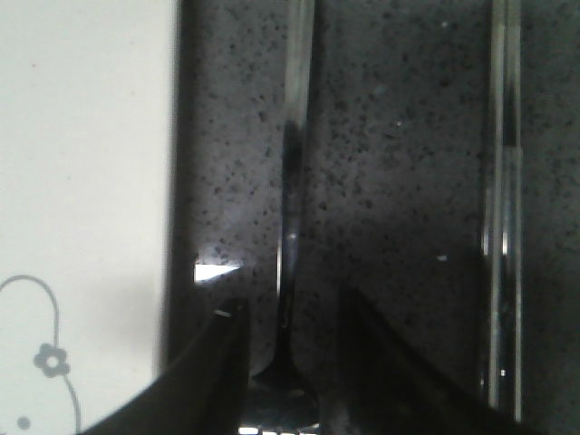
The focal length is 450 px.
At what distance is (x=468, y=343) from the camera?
0.138m

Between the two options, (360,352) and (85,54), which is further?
(85,54)

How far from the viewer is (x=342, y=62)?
139 mm

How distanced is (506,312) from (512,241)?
0.022 metres

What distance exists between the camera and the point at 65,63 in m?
0.144

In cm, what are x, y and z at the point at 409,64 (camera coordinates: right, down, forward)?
(3.7, -4.4, 13.7)

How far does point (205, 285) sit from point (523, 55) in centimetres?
12.1

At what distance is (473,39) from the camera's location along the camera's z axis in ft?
0.445

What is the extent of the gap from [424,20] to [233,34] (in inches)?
2.32

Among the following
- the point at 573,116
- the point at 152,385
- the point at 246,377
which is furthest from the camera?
the point at 573,116

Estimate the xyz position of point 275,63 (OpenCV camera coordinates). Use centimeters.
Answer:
(-0.4, -4.5, 14.0)

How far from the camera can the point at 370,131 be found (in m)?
0.139

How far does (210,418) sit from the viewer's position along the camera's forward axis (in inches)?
2.67

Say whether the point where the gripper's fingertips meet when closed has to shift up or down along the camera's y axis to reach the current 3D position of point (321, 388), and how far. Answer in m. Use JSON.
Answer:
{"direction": "down", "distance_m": 0.026}

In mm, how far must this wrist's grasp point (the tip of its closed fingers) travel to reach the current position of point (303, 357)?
31

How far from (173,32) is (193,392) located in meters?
0.108

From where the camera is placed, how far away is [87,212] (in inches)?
5.71

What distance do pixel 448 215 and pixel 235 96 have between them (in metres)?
0.076

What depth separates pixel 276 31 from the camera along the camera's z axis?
14.0 cm

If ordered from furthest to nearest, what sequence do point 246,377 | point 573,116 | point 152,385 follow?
point 573,116 > point 246,377 > point 152,385

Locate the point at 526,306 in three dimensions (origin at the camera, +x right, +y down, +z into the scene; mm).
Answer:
(73, 30, 137)

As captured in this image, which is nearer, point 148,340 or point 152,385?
point 152,385

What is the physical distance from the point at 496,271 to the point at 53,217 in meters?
0.140

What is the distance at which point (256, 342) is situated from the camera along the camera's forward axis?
0.143m

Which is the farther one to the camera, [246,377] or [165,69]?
[165,69]

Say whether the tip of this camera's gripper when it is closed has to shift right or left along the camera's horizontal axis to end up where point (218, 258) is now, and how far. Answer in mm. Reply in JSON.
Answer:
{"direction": "left", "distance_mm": 25}

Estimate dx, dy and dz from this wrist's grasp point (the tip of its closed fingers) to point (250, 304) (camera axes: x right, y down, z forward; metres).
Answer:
(-0.015, -0.001, 0.027)
